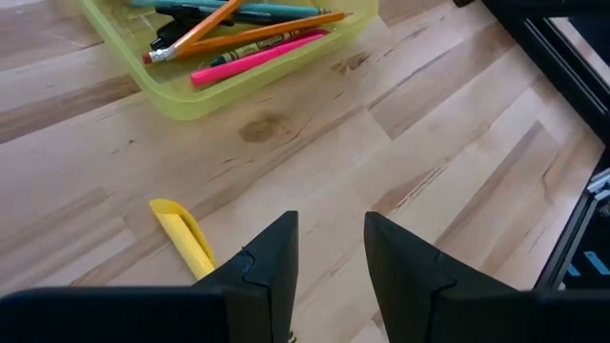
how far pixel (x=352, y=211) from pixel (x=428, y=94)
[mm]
164 mm.

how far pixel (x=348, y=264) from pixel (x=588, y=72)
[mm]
462 mm.

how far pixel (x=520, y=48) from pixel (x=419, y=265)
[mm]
489 mm.

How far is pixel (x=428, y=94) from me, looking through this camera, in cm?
31.8 cm.

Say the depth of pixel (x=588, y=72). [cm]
42.4 cm.

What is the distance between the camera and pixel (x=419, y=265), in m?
0.067 m.

